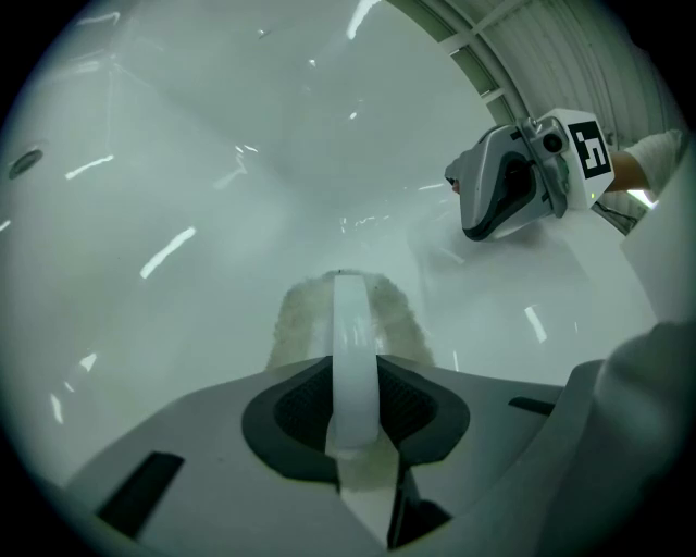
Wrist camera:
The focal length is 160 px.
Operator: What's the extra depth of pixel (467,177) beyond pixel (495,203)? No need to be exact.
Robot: 24 millimetres
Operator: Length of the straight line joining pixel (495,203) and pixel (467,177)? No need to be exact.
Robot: 43 millimetres
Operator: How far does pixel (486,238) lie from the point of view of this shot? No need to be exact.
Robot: 111 millimetres
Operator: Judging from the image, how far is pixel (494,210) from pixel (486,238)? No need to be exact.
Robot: 24 millimetres
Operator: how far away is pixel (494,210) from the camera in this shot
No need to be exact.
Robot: 96 millimetres
